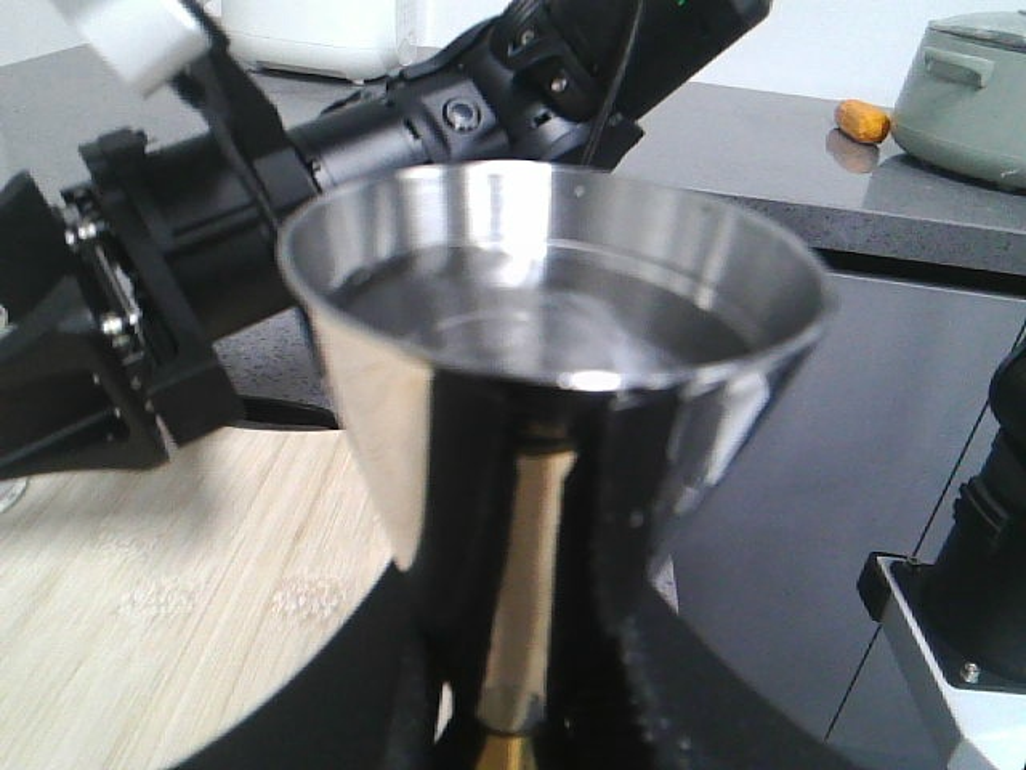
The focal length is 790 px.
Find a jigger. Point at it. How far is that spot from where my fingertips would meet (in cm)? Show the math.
Where the fingertips would meet: pixel (511, 577), depth: about 11.6 cm
Jigger: pixel (557, 345), depth: about 11.3 cm
Ahead = object depth - fingertip depth = 11.3 - 11.6 = -0.3 cm
Right of the fingertips: about 0.7 cm
Down from the fingertips: about -3.4 cm
Total distance = sqrt(ahead^2 + right^2 + down^2) = sqrt((-0.3)^2 + 0.7^2 + (-3.4)^2) = 3.5 cm
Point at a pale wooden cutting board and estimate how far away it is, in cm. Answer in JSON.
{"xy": [169, 594], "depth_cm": 22.6}
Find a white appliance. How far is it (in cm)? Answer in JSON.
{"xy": [343, 39], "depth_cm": 88.1}
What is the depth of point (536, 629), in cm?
7.2
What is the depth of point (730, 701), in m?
0.067
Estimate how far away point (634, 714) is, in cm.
6.8
